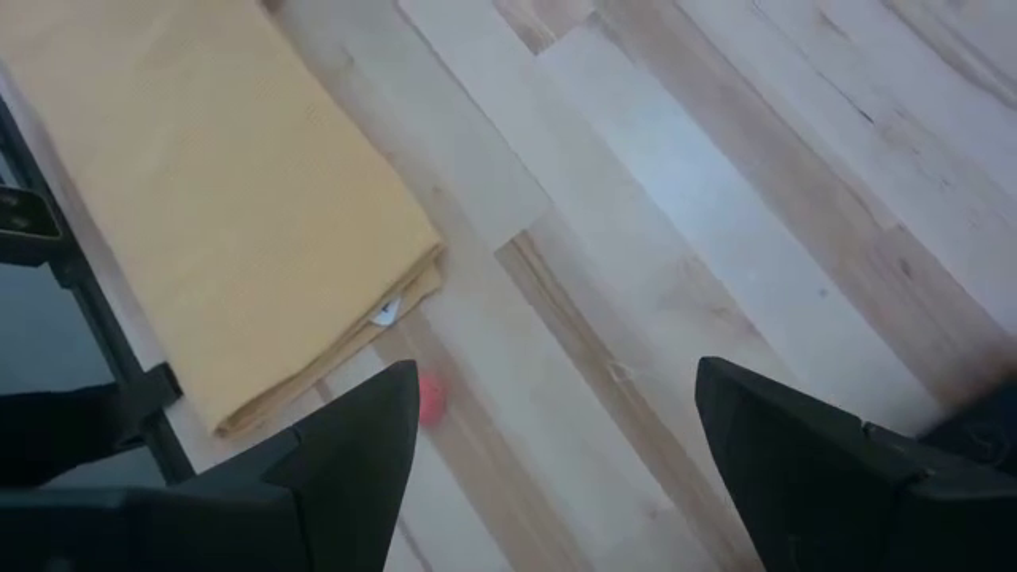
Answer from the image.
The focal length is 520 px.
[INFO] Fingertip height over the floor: 0.17 meters
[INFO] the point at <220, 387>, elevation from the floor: 0.02 meters
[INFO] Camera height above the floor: 0.28 meters
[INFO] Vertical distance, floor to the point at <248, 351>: 0.02 meters
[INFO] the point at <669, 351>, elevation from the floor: 0.00 meters
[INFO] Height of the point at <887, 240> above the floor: 0.00 meters
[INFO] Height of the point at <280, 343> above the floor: 0.02 meters
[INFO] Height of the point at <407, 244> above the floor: 0.02 meters
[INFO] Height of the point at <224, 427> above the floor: 0.02 meters
